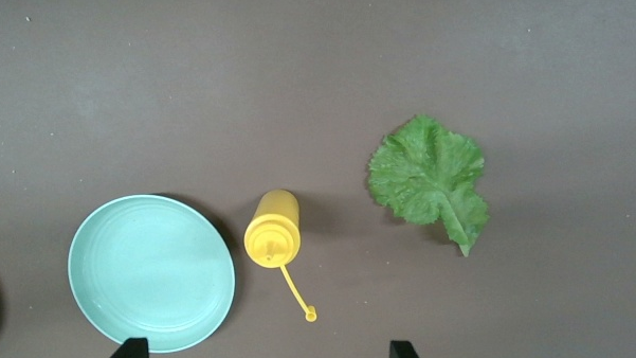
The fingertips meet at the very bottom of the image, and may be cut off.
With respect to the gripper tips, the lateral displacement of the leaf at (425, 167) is 15 centimetres to the right.
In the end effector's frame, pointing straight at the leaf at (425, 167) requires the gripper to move up.
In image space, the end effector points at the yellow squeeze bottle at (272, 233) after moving up.
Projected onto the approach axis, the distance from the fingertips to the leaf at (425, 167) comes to 30 centimetres.
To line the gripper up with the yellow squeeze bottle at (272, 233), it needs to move 1 centimetre to the left.
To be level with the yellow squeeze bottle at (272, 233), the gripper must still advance 17 centimetres.
